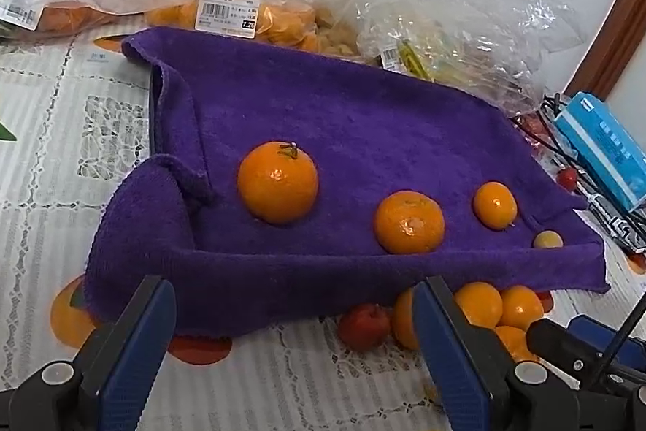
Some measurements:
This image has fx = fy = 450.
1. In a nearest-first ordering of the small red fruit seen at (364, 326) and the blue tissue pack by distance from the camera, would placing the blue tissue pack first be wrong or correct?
wrong
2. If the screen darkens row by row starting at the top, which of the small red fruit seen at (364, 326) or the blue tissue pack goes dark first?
the blue tissue pack
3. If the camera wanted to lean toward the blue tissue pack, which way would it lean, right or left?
right
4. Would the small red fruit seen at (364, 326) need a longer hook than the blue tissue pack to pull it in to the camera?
no
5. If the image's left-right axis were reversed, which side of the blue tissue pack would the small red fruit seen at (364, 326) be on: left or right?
right
